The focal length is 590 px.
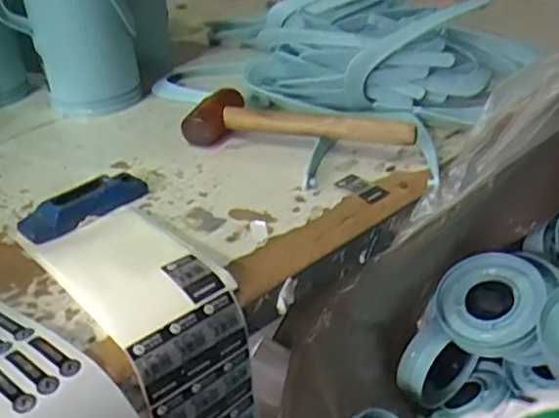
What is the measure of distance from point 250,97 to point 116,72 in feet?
0.67

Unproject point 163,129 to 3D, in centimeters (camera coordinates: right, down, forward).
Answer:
(-16.2, -11.2, 82.5)

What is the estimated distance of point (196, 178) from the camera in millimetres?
695

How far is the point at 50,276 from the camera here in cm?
53.8

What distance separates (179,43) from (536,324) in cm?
89.3

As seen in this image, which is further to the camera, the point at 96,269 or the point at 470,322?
the point at 470,322

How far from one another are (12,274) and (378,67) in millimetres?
530

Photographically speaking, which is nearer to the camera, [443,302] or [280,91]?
[443,302]

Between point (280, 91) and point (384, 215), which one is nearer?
point (384, 215)

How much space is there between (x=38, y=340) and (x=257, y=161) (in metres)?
0.35

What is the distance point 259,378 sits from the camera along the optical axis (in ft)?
4.02

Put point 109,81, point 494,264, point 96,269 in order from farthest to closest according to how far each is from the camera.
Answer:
point 109,81
point 494,264
point 96,269

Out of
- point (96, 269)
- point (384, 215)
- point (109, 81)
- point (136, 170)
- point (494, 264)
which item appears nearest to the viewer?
point (96, 269)

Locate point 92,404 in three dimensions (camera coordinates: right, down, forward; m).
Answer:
(-0.137, 0.143, 0.431)

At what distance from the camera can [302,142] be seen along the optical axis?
75.1cm

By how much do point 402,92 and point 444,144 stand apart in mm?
99

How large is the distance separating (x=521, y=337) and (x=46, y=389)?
0.56 meters

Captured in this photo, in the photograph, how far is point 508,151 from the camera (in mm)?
619

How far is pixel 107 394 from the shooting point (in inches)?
17.16

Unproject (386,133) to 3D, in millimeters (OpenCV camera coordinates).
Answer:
(124, -88, 682)

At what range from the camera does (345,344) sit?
0.72m

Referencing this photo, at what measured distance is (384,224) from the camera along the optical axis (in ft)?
2.07

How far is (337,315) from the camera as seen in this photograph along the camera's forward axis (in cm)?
66.8
